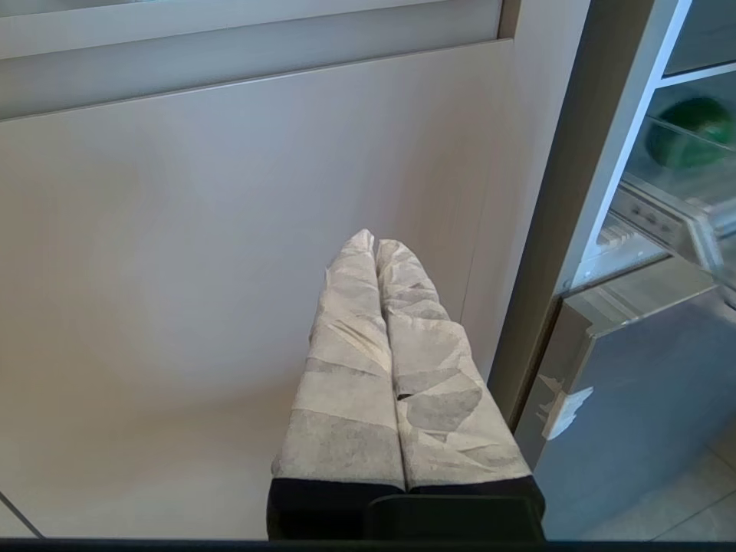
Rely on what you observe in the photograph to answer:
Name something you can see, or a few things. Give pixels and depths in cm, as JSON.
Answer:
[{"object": "smooth beige cabinet door", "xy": [147, 267], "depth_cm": 34.2}]

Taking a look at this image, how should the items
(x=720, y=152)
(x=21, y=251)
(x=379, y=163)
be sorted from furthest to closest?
(x=720, y=152), (x=379, y=163), (x=21, y=251)

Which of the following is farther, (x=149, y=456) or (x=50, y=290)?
(x=149, y=456)

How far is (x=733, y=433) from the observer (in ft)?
4.402

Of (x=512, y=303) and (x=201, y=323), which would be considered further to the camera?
(x=512, y=303)

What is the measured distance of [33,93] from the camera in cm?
25.9

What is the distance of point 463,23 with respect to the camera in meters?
0.358

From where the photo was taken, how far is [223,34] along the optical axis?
0.945 ft

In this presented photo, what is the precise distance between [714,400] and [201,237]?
3.150ft

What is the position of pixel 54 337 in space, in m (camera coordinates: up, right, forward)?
(-0.044, -0.224, 0.337)

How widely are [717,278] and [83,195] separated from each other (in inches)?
25.79

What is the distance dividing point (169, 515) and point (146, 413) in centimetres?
18.0

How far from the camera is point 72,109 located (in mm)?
267

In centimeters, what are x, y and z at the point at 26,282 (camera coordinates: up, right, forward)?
(-0.4, -22.2, 30.6)

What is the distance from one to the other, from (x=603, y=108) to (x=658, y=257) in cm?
26.4

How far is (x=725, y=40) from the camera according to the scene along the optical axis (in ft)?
1.619

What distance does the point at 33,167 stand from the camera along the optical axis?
0.273 meters

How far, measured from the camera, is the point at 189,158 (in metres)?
0.313
